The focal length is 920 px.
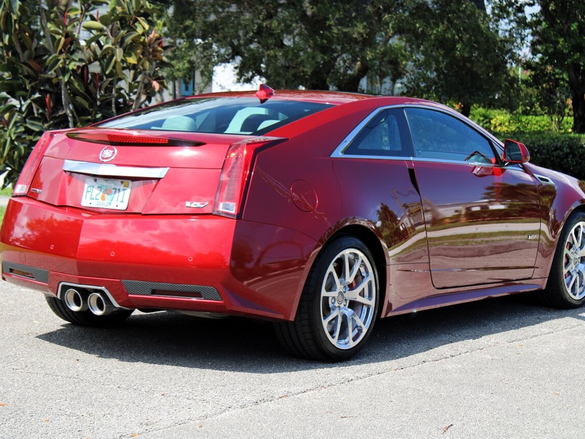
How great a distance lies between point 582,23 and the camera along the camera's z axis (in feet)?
75.6

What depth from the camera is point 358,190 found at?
5.16 meters

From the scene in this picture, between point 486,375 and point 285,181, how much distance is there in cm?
151

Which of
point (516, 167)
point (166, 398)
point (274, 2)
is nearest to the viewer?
point (166, 398)

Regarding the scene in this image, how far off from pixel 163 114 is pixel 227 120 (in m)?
0.52

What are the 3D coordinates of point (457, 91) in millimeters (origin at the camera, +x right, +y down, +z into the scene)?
(3675, -2857, 20383)

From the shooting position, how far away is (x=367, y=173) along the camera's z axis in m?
5.28

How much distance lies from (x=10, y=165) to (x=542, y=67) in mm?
19056

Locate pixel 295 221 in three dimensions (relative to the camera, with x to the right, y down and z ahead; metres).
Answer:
(0.01, 0.01, 4.76)

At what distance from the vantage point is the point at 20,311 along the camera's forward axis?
634cm

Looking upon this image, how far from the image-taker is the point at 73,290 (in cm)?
491

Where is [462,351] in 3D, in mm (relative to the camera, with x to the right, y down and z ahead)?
(1025, 797, 5513)

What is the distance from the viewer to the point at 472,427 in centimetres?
400

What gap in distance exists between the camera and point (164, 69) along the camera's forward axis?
20.9 metres

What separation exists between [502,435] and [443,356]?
1.47m

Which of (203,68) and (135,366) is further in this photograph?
(203,68)

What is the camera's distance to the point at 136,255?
181 inches

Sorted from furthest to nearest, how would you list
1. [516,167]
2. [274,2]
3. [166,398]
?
[274,2] > [516,167] > [166,398]

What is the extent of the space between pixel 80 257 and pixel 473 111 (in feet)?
96.1

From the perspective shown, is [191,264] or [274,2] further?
[274,2]

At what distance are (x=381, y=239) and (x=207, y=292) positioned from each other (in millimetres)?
1197

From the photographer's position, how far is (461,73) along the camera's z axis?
20273 millimetres

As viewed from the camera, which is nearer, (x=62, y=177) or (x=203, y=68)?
(x=62, y=177)
